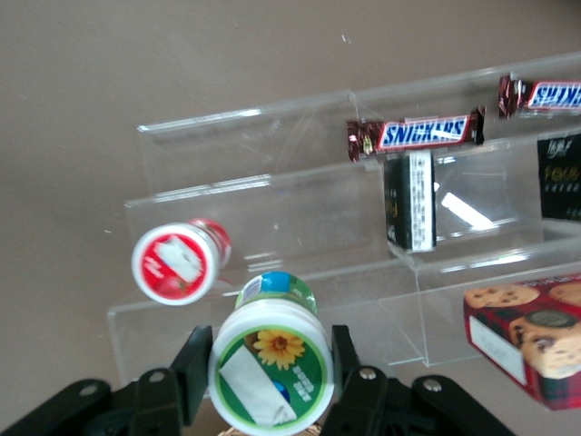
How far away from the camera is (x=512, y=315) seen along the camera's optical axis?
8.29 inches

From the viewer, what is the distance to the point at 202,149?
1.299 feet

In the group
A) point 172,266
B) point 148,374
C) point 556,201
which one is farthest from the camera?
point 556,201

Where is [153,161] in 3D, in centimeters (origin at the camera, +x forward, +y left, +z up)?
(39.5, 16.0, 6.5)

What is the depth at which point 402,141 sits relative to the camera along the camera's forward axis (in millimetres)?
352

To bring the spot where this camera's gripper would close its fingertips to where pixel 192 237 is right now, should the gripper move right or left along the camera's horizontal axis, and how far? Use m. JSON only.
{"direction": "left", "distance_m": 0.058}

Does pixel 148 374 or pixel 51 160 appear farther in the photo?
pixel 51 160

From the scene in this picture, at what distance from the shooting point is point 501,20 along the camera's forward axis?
395 mm

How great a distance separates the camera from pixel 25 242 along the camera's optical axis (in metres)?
0.398

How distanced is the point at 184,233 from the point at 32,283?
0.967 ft

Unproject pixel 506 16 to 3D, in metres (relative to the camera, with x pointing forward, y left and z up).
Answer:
(0.395, -0.241, 0.230)

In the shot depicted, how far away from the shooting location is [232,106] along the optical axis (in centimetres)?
39.4

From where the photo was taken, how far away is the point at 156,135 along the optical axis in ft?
1.292

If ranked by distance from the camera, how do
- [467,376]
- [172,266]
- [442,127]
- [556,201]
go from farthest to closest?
[467,376], [442,127], [556,201], [172,266]

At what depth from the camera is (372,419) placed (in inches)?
3.12

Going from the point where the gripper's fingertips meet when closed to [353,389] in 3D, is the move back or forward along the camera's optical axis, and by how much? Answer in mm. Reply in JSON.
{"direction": "back", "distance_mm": 56}

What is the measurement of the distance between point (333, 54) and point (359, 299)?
0.274 m

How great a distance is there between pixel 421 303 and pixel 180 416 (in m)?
0.215

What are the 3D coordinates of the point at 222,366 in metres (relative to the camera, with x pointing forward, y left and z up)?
(0.139, 0.029, -0.059)

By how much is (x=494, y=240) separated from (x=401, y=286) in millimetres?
171

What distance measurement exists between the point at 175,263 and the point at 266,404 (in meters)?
0.121

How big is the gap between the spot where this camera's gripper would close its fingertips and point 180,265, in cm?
10.3

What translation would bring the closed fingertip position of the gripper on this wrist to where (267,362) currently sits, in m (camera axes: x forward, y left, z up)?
(-0.014, 0.001, -0.005)

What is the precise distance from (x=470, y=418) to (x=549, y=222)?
0.300m

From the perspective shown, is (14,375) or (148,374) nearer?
(148,374)

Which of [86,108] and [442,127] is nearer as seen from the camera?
[442,127]

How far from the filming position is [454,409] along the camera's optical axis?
89mm
